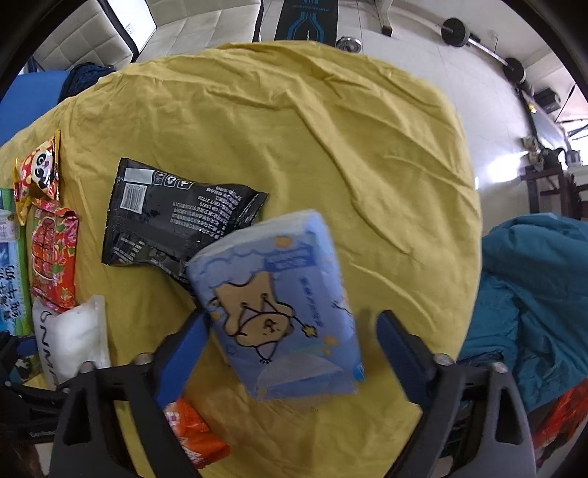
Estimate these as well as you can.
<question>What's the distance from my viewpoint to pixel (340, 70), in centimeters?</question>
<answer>12.3 cm</answer>
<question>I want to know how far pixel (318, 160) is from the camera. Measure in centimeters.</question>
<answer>12.8 cm</answer>
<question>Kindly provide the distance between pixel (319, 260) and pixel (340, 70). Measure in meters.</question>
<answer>0.141 m</answer>
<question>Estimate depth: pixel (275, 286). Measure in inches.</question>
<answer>3.9 in</answer>
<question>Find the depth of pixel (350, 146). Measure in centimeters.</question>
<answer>12.7 cm</answer>
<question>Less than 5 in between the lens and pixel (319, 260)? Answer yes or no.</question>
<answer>yes</answer>
